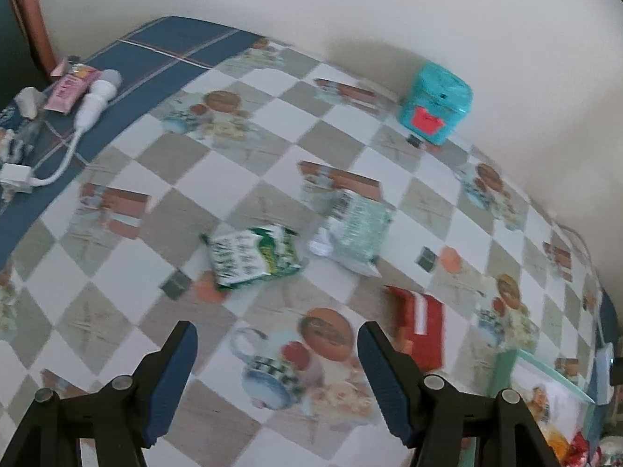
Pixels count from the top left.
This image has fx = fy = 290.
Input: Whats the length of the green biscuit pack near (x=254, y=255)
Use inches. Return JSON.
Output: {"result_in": 2.7}
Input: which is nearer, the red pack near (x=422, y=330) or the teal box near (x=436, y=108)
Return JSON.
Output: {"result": "red pack"}
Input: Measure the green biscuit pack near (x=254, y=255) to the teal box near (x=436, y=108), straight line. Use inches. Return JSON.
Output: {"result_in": 11.4}
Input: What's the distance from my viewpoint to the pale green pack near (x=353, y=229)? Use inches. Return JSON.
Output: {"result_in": 9.5}
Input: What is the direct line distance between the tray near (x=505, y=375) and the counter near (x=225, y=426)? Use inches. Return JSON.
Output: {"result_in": 10.9}
